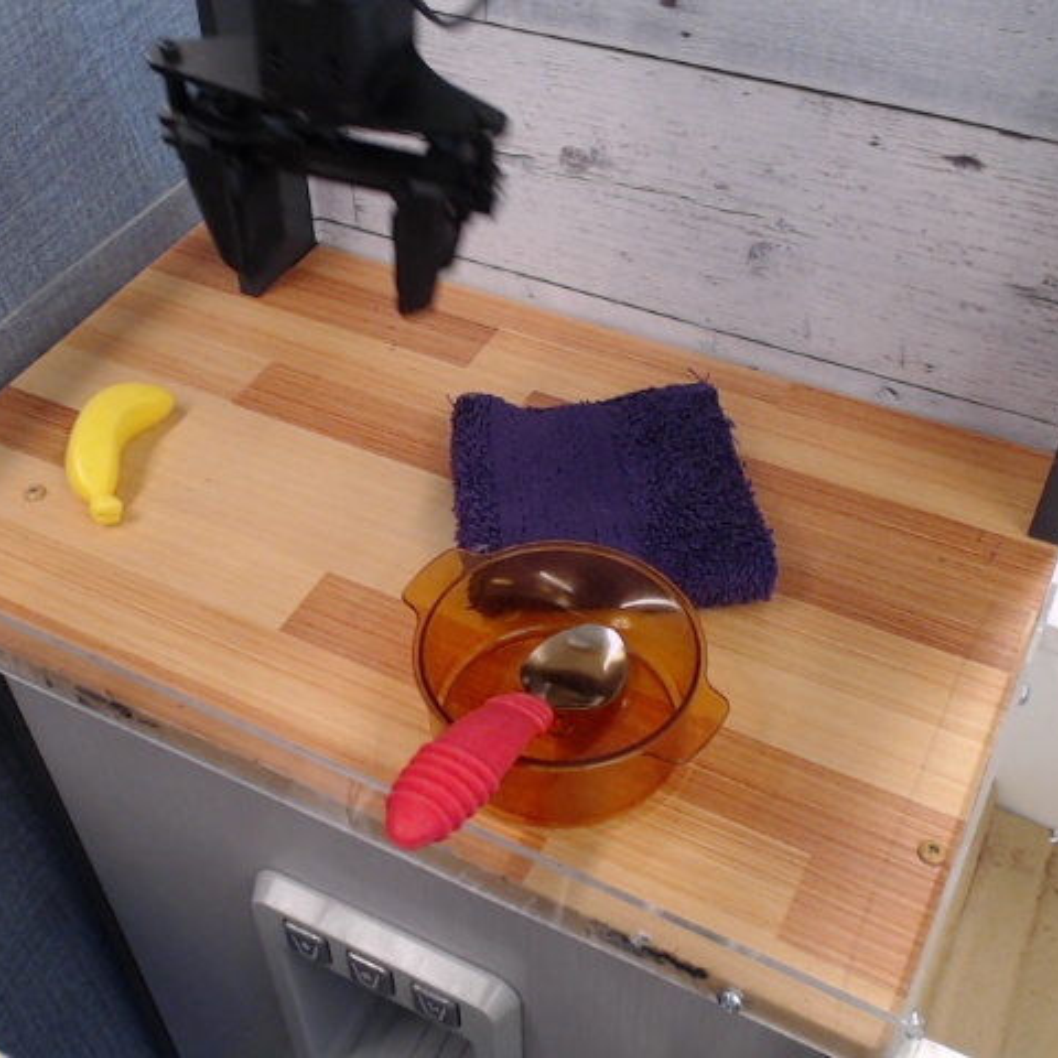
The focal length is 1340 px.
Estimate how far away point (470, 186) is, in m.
0.370
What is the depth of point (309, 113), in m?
0.358
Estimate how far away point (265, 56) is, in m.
0.349
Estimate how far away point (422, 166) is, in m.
0.368
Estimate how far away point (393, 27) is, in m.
0.364
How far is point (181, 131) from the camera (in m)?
0.375
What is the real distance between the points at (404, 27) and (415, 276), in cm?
6.8
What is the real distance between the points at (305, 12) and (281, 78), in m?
0.023
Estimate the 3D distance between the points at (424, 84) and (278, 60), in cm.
4.1
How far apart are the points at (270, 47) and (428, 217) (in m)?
0.060
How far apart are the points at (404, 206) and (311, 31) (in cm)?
5.2
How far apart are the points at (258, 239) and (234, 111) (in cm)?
4.3
